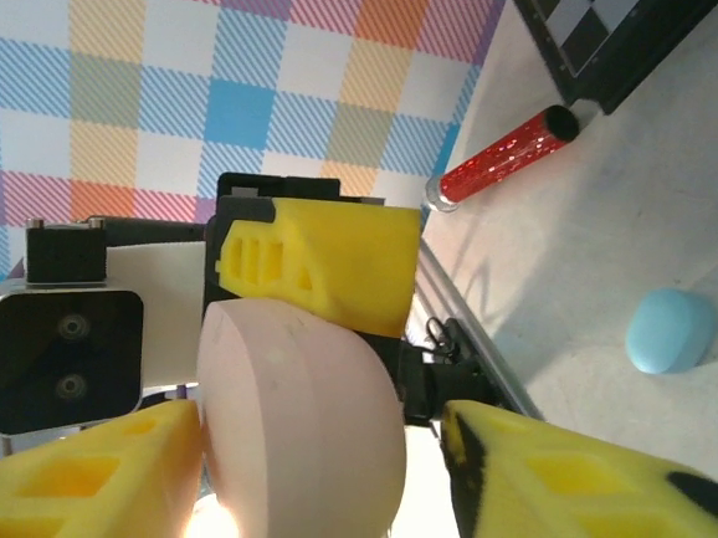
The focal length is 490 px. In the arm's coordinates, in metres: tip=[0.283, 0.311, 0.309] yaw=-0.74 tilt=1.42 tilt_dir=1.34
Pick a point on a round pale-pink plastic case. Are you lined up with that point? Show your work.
Round pale-pink plastic case: at (296, 414)
Where the gripper would land, going straight down: (322, 425)
Error right in the picture ≈ 0.021 m, ignoring height (the point only appears left of the landing spot because of the viewpoint)
Error up in the picture ≈ -0.004 m
Picture right, in the arm's axes = (cos(yaw), sin(yaw)) = (cos(-0.74), sin(-0.74)) = (0.738, -0.674)
Picture up, in the arm's axes = (-sin(yaw), cos(yaw)) = (0.674, 0.738)
Move = error right × picture right + error up × picture up = 0.021 × (0.738, -0.674) + (-0.004) × (0.674, 0.738) = (0.013, -0.017) m
Target = tip + move = (0.283, 0.311) + (0.013, -0.017) = (0.296, 0.294) m
Length of the move = √(0.013² + (-0.017)²) = 0.021 m
Lined up (within 0.02 m)? 0.021 ≥ 0.02, so no
